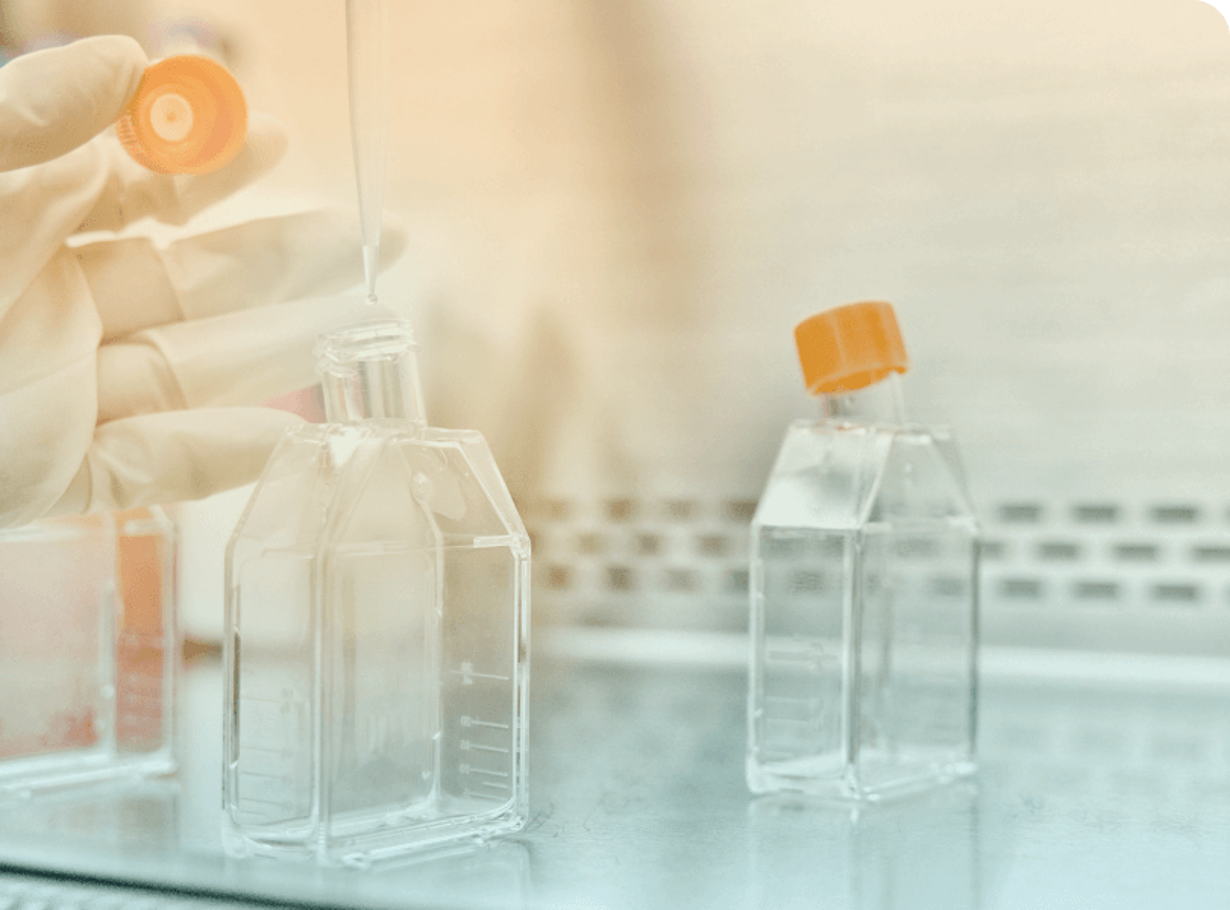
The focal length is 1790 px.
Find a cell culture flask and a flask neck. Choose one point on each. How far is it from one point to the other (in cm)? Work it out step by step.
Cell culture flask: at (373, 630), depth ≈ 28.6 cm
Flask neck: at (372, 373), depth ≈ 29.9 cm
Difference across the image ≈ 4.2 cm
Depth difference = 29.9 − 28.6 = 1.3 cm
Total distance = √(difference across the image² + depth difference²) = √(4.2² + 1.3²) = 4.4 cm
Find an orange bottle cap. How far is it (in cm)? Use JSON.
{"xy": [184, 117], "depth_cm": 32.0}
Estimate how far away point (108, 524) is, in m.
0.343
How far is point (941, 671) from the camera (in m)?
0.346
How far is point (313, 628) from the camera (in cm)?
27.9
